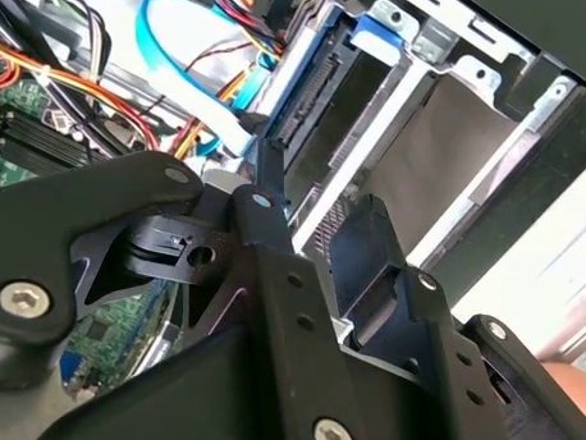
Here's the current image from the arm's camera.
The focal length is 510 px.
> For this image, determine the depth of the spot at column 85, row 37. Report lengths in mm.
about 316 millimeters
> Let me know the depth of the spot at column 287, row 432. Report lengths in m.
about 0.062 meters
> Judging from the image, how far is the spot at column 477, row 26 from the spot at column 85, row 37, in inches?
about 9.9 inches
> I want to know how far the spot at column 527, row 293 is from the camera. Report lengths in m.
about 0.421 meters
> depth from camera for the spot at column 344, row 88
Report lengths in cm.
about 18.3 centimeters
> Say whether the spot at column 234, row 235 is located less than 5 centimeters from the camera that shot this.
nope
